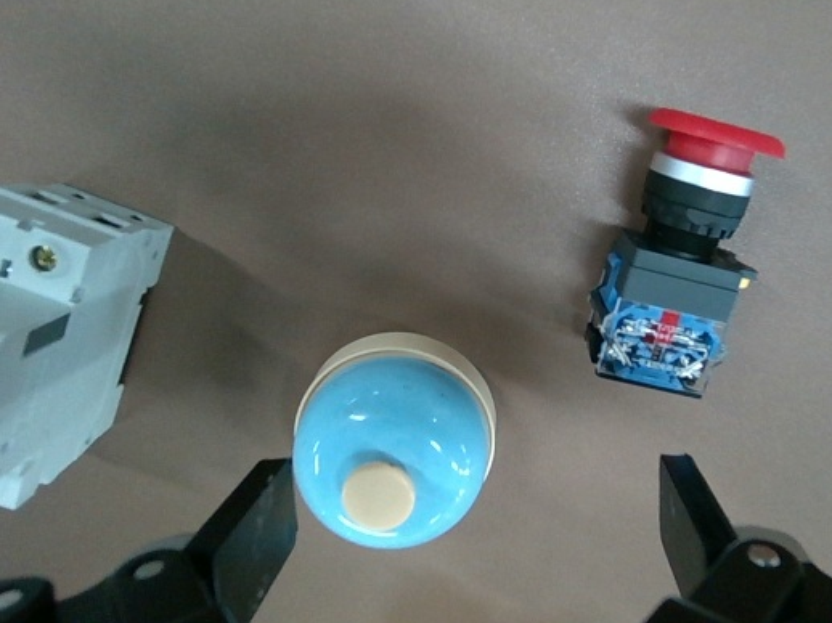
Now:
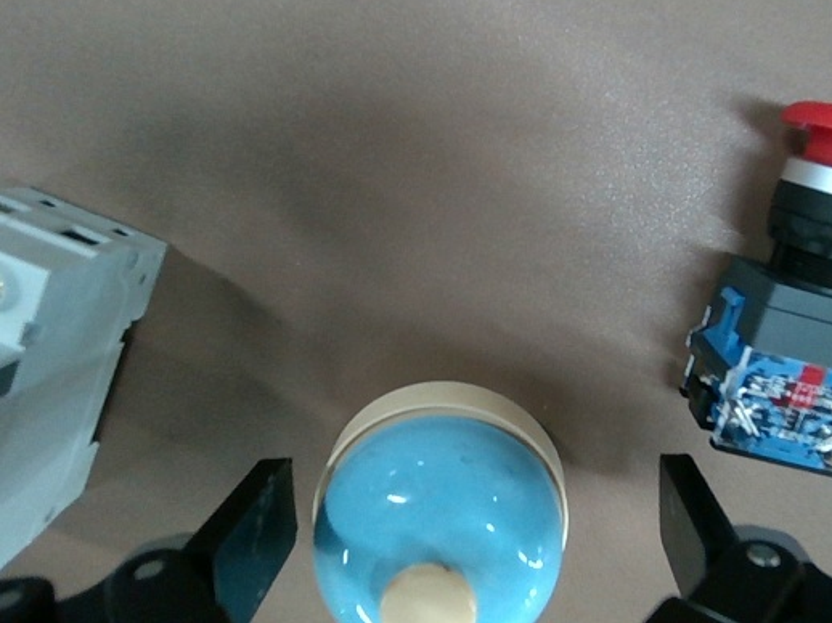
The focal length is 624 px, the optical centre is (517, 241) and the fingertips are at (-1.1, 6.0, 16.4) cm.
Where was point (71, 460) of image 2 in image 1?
[103, 398]
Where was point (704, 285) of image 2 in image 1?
[600, 252]
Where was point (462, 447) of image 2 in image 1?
[406, 379]
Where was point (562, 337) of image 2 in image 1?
[489, 295]
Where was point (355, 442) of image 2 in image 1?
[326, 378]
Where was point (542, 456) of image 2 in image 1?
[470, 386]
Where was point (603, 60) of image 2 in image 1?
[523, 70]
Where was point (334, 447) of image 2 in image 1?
[311, 383]
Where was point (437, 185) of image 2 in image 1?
[388, 175]
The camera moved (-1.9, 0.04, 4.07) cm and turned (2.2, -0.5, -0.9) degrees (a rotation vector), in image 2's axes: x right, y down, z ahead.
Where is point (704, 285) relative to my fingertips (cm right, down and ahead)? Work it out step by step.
In image 1: (600, 252)
Lens distortion: small
With the camera's turn undone = (600, 252) rotated by (-2.2, 0.5, 0.9) degrees = (605, 277)
Parallax in x = 605 − 704 = -99 px
Pixels from centre = 605 − 517 = 88 px
Depth = (focal length × move right − pixels from centre × move ahead) / parallax = (624 × (-1.9) − 88 × 4.07) / (-99) = (-1185.6 − 358.16) / (-99) = -1543.76 / (-99) = 15.6 cm
Right of the camera = (x − centre x) × depth / focal length = (704 − 517) × 15.6 / 624 = 4.7 cm
Down from the camera = (y − centre y) × depth / focal length = (285 − 241) × 15.6 / 624 = 1.1 cm
From the fingertips = (right, down, depth) − fingertips = (4.7, 1.1, 15.6) − (-1.1, 6.0, 16.4) = (5.8, -4.9, -0.8) cm
Between the fingers? no
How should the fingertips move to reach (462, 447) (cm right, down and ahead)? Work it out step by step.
In image 1: (406, 379)
Lens distortion: small
With the camera's turn undone = (406, 379) rotated by (-2.2, 0.5, 0.9) degrees = (408, 402)
Parallax in x = 408 − 462 = -54 px
Pixels from centre = 408 − 517 = -109 px
Depth = (focal length × move right − pixels from centre × move ahead) / parallax = (624 × (-1.9) − (-109) × 4.07) / (-54) = (-1185.6 − (-443.63)) / (-54) = -741.97 / (-54) = 13.7 cm
Right of the camera = (x − centre x) × depth / focal length = (462 − 517) × 13.7 / 624 = -1.2 cm
Down from the camera = (y − centre y) × depth / focal length = (447 − 241) × 13.7 / 624 = 4.5 cm
From the fingertips = (right, down, depth) − fingertips = (-1.2, 4.5, 13.7) − (-1.1, 6.0, 16.4) = (-0.1, -1.5, -2.7) cm
Between the fingers? maybe
